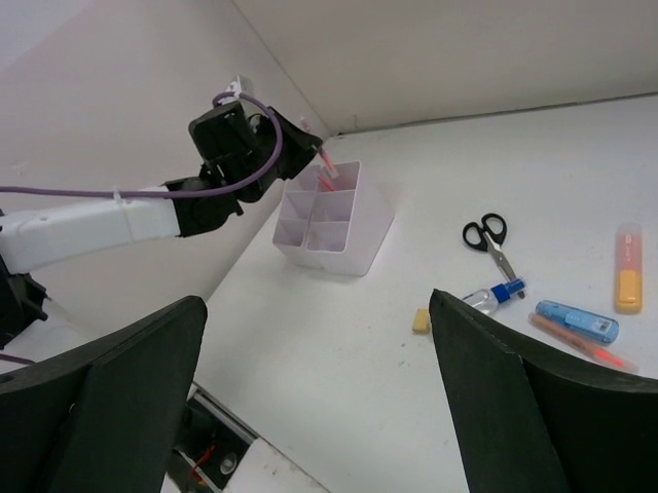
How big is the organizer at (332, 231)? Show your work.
Actual size ≈ 19.2 cm
Edges: (323, 268), (348, 162)
Size in pixels = √((348 - 323)² + (268 - 162)²) = 109 px
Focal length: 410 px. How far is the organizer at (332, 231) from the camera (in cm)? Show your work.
Distance = focal length · actual size / size in pixels = 410 · 19.2 / 109 = 72.2 cm
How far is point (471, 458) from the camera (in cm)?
10.7
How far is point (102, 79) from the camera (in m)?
0.772
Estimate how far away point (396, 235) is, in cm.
71.9
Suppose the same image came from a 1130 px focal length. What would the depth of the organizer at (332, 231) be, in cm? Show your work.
Distance = focal length · actual size / size in pixels = 1130 · 19.2 / 109 = 199.0 cm
